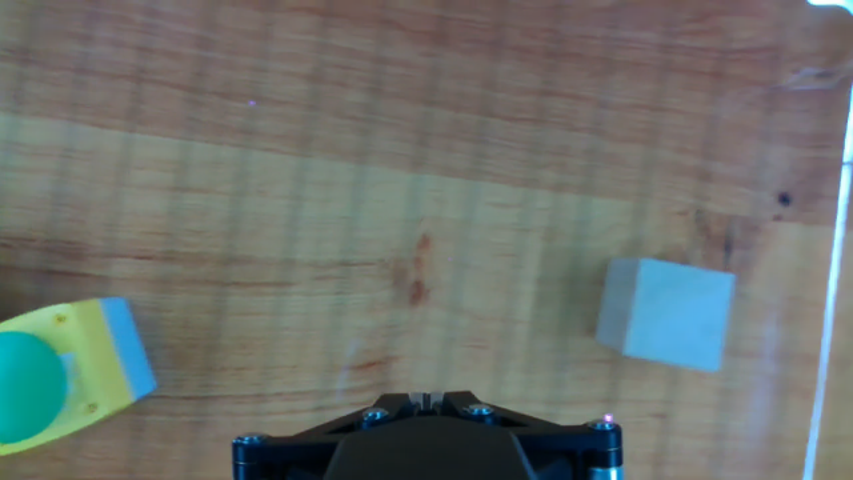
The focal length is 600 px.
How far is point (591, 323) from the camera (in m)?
0.425
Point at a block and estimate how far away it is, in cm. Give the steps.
Pixel: (668, 299)
Endpoints: (601, 301), (727, 324)
Span in pixels = sqrt((727 - 601)^2 + (324 - 301)^2) = 128 px
True span: about 7.9 cm
Depth = focal length * true span / span in pixels = 600 * 7.9 / 128 = 37.0 cm
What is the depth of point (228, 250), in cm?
41.8
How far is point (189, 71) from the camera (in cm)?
41.9
